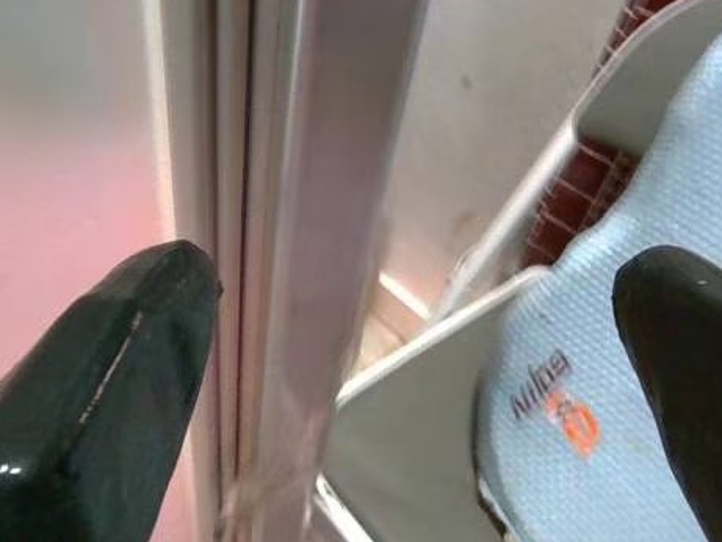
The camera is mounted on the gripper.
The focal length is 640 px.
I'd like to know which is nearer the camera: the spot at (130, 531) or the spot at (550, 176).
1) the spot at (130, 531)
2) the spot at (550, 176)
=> 1) the spot at (130, 531)
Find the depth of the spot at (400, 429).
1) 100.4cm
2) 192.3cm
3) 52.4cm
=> 3) 52.4cm
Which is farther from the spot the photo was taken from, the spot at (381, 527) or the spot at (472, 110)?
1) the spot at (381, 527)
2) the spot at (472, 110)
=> 2) the spot at (472, 110)
